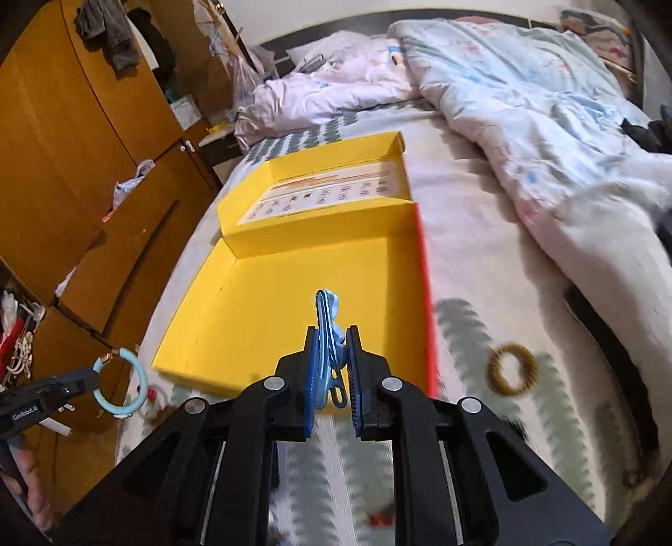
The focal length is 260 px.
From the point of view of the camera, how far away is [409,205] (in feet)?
1.07

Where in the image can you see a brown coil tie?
[510, 370]

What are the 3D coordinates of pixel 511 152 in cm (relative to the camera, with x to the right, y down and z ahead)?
(29.2, -19.2, 31.7)

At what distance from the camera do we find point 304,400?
0.245ft

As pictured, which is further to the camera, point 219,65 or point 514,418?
point 219,65

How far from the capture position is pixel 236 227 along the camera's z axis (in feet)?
1.43

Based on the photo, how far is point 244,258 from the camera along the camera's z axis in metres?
0.45

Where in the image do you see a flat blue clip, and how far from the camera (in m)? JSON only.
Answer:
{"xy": [330, 332], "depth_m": 0.115}

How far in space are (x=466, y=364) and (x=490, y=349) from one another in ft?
0.10

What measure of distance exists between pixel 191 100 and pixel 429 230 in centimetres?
193.1

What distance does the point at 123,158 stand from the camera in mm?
900

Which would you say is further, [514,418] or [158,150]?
[158,150]

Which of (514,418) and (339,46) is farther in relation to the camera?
(339,46)

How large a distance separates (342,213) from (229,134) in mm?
1351

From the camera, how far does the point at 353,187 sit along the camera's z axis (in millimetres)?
417

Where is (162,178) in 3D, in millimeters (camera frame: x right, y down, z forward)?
(-810, -442, 1000)

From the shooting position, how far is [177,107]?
1.27m

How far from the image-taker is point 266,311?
1.124 ft

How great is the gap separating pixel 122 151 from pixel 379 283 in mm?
1390
